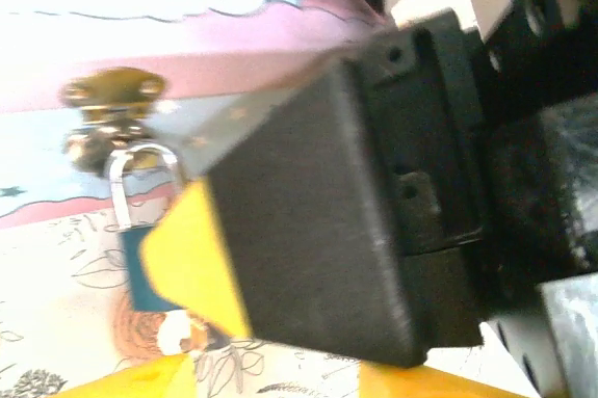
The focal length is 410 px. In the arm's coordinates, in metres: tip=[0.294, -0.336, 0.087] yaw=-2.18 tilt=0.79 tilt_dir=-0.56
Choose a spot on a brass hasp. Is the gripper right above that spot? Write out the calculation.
Brass hasp: pixel (114, 87)
Going straight down, the gripper lands at: (284, 367)
Gap right in the image ≈ -0.035 m
Gap up in the image ≈ 0.061 m
Image right, in the arm's axes = (cos(yaw), sin(yaw)) = (cos(-2.18), sin(-2.18)) = (-0.572, -0.820)
Image up, in the arm's axes = (-sin(yaw), cos(yaw)) = (0.820, -0.572)
Move = gap right * image right + gap up * image up = -0.035 * (-0.572, -0.820) + 0.061 * (0.820, -0.572) = (0.070, -0.006) m
Goal = tip + move = (0.294, -0.336) + (0.070, -0.006) = (0.364, -0.342) m
Length of the move = sqrt(0.070^2 + (-0.006)^2) = 0.070 m
Lined up (within 0.02 m)? 0.070 >= 0.02, so no
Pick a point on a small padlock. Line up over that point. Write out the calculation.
Small padlock: pixel (133, 274)
Going straight down, the gripper lands at: (284, 367)
Gap right in the image ≈ -0.039 m
Gap up in the image ≈ 0.025 m
Image right, in the arm's axes = (cos(yaw), sin(yaw)) = (cos(-2.18), sin(-2.18)) = (-0.572, -0.820)
Image up, in the arm's axes = (-sin(yaw), cos(yaw)) = (0.820, -0.572)
Move = gap right * image right + gap up * image up = -0.039 * (-0.572, -0.820) + 0.025 * (0.820, -0.572) = (0.043, 0.018) m
Goal = tip + move = (0.294, -0.336) + (0.043, 0.018) = (0.337, -0.318) m
Length of the move = sqrt(0.043^2 + 0.018^2) = 0.047 m
Lined up already (within 0.02 m)? 0.047 >= 0.02, so no
